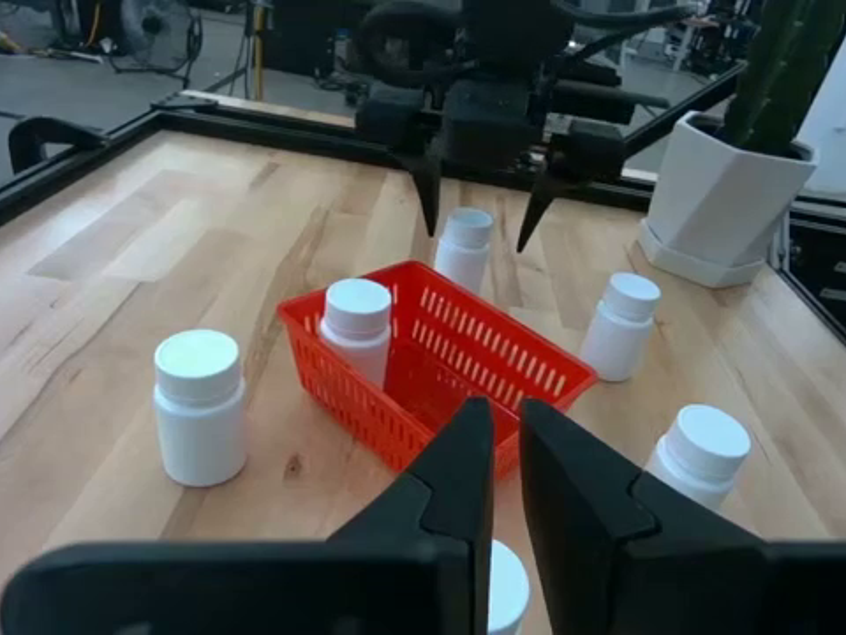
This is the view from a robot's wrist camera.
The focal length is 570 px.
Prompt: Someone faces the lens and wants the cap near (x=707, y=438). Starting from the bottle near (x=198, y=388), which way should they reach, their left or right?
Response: left

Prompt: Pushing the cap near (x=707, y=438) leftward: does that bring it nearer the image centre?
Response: yes

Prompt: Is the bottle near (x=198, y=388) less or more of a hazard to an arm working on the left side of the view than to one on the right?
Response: more

